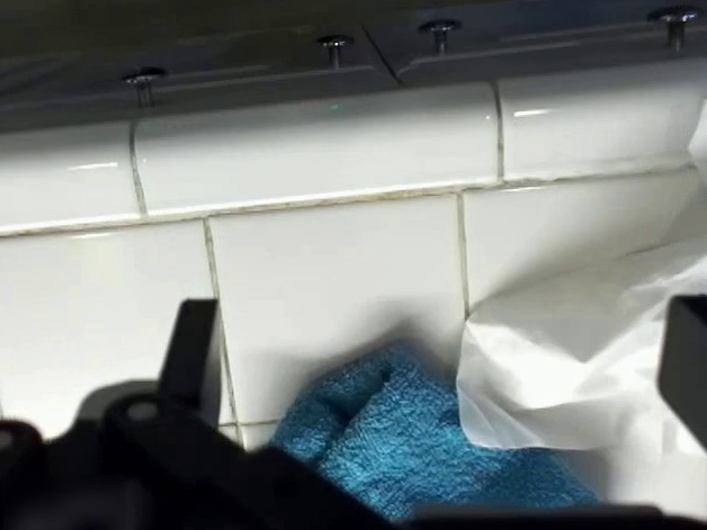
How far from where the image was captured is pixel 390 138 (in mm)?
349

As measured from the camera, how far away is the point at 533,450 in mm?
381

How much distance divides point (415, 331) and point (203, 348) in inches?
10.04

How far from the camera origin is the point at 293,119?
1.134ft

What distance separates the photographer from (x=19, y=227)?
35.6 centimetres

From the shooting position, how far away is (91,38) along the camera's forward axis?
47.92 inches

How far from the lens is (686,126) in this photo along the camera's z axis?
35.1 cm

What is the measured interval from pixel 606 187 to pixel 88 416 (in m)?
0.287

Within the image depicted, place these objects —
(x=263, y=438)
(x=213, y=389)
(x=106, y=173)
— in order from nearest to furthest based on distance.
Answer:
1. (x=213, y=389)
2. (x=106, y=173)
3. (x=263, y=438)

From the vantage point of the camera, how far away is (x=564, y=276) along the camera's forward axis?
14.56 inches

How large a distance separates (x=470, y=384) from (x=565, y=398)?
4.2 cm

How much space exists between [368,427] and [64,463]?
0.845 ft

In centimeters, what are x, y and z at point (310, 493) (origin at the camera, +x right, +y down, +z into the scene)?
(-0.5, 2.5, 9.2)

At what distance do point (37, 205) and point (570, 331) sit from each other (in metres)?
0.234

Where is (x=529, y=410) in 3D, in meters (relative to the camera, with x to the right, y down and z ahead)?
(0.078, 0.065, 0.382)

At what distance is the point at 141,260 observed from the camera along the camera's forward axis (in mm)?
364

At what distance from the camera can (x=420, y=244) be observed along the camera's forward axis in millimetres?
369

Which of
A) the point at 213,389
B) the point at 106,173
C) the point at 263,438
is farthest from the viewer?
the point at 263,438

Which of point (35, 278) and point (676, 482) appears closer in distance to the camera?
point (35, 278)

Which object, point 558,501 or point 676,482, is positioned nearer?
point 558,501

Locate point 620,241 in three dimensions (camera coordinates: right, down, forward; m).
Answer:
(0.115, -0.011, 0.369)

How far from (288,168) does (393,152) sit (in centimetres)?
4.5

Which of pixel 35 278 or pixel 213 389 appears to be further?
pixel 35 278
